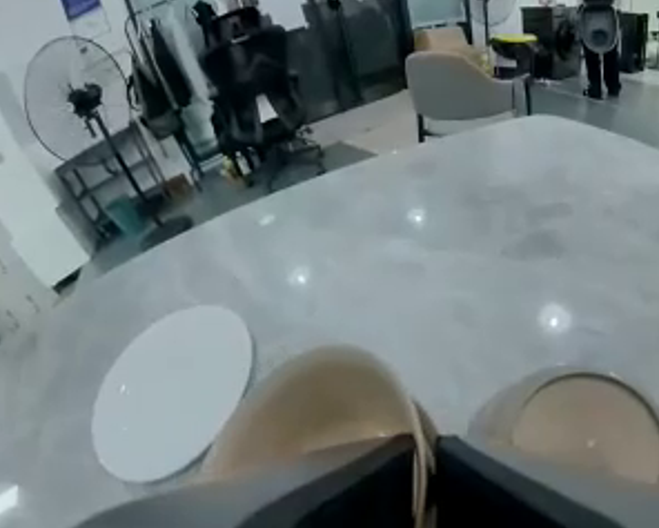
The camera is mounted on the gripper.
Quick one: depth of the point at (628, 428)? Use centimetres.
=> 9.0
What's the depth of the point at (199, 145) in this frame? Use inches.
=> 124.7
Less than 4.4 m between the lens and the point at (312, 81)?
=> Yes
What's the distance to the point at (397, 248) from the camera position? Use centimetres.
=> 30.1
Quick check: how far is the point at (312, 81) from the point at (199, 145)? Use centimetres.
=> 124.7
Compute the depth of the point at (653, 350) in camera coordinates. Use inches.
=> 5.6
